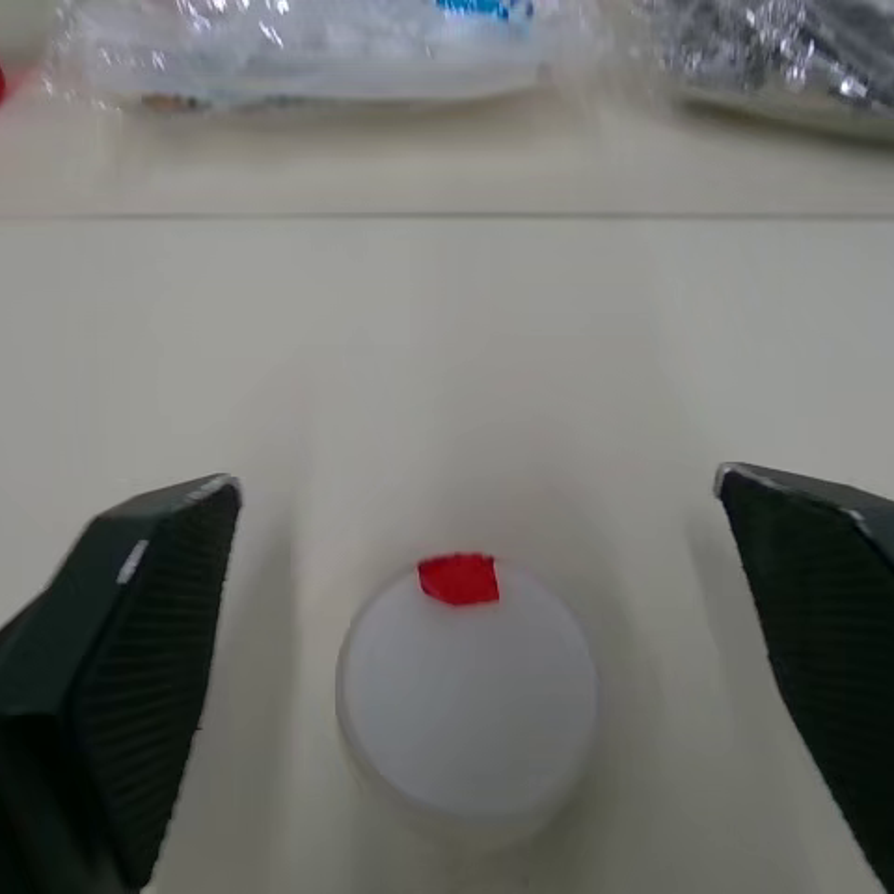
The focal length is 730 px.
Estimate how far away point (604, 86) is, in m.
0.20
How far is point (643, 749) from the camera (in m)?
0.09
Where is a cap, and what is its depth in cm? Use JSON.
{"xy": [466, 693], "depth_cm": 9.5}
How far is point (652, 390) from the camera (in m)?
0.14
